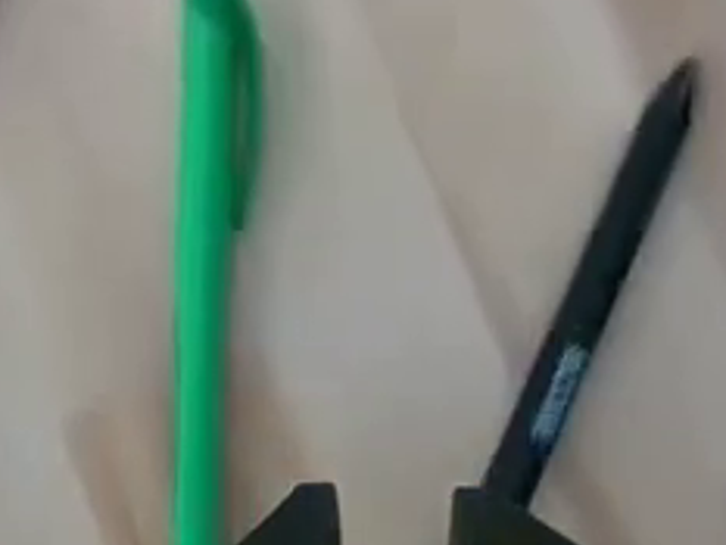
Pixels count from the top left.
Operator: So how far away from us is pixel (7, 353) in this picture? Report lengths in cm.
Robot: approx. 20.3 centimetres
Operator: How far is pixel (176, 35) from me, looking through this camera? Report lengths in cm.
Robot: approx. 21.6 centimetres
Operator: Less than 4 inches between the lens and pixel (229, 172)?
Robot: no
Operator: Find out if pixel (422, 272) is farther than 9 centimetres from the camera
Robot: yes
